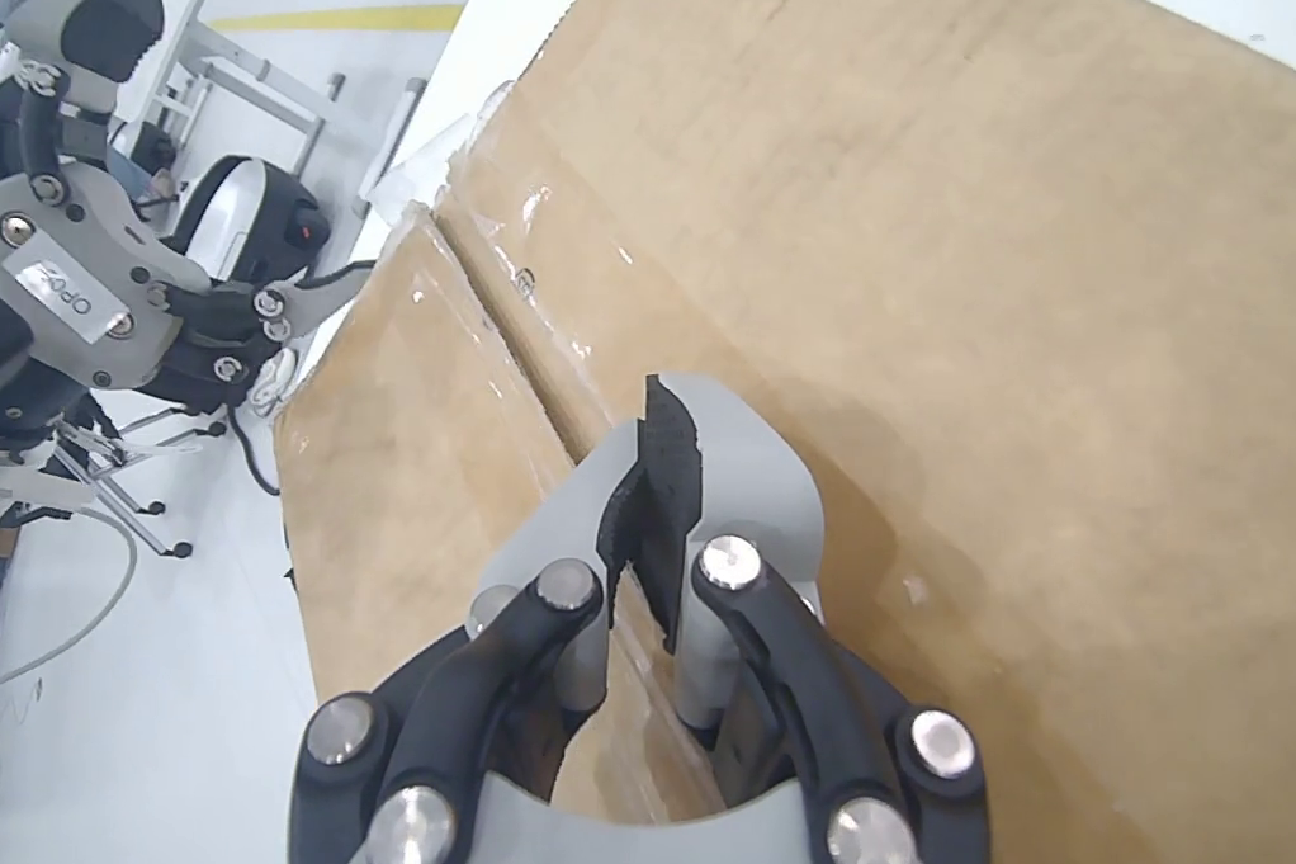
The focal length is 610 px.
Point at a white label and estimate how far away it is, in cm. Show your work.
Pixel: (39, 267)
Opposite edges: (21, 248), (110, 329)
Apparent size = sqrt((110 - 21)^2 + (329 - 248)^2) = 120 px
Physical size: about 4.1 cm
Depth = focal length * physical size / apparent size = 610 * 4.1 / 120 = 20.8 cm
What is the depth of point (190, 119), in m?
3.451
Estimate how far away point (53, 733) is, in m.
2.739
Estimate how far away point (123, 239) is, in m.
0.222
